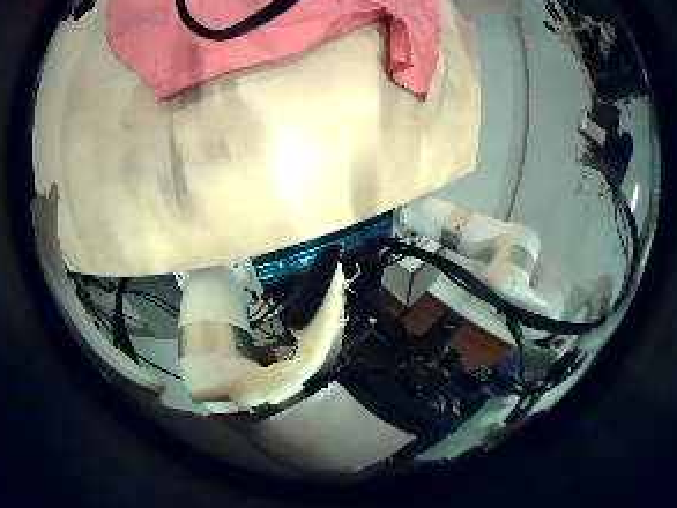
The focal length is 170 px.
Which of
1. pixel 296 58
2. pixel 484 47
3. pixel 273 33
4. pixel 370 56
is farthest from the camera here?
pixel 484 47

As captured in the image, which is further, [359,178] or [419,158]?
[419,158]

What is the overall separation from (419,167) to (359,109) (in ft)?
0.637

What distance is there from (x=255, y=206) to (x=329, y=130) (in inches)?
5.25

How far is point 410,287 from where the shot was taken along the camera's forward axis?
3.958 feet

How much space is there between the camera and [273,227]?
22.8 centimetres

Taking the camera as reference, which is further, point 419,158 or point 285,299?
point 285,299

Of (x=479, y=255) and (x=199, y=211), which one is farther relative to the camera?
(x=479, y=255)

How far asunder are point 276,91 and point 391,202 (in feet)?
0.889

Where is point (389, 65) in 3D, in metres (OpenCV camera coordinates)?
(0.079, -0.259, 0.143)

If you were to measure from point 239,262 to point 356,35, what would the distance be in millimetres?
380

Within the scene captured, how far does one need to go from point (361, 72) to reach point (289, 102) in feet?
0.372

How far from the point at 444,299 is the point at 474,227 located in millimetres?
1488

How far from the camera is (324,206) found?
24.6 centimetres

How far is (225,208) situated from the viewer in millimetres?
181

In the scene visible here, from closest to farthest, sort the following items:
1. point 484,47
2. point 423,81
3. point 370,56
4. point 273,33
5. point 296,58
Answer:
point 273,33 → point 296,58 → point 370,56 → point 423,81 → point 484,47

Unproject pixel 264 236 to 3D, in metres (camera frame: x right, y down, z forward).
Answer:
(-0.097, -0.017, 0.230)

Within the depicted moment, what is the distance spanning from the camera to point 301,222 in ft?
0.800

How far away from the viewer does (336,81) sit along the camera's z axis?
0.137m

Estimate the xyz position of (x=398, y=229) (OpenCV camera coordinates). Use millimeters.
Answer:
(154, -55, 447)

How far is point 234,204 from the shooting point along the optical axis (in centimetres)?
18.3

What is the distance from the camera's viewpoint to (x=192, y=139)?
0.117 metres

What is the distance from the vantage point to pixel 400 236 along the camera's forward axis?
1.542ft
